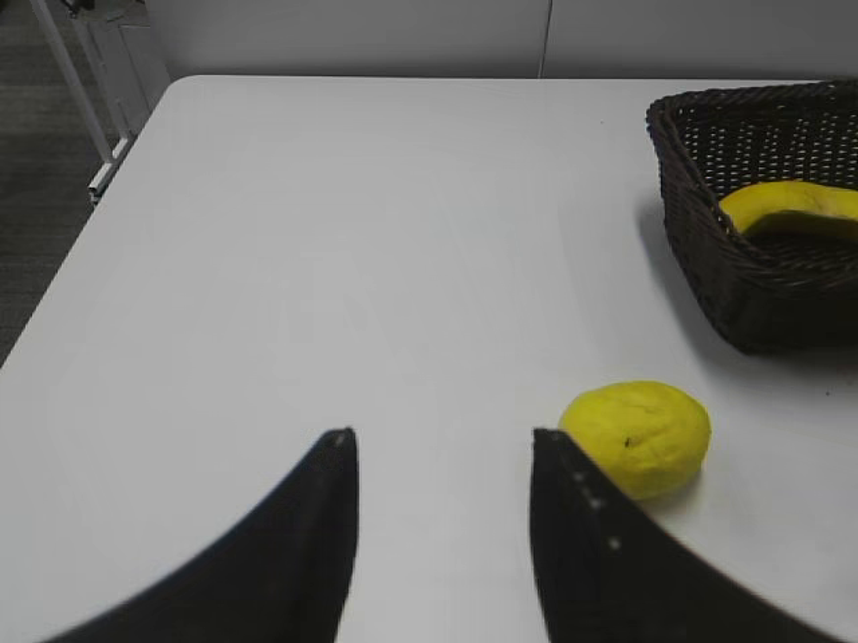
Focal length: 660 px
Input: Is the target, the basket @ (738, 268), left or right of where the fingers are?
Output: Right
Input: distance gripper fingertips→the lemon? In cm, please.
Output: 26.5 centimeters
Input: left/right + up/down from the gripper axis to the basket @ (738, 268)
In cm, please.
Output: Right: 17.7 centimeters and down: 4.6 centimeters
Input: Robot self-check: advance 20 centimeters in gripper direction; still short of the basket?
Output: Yes
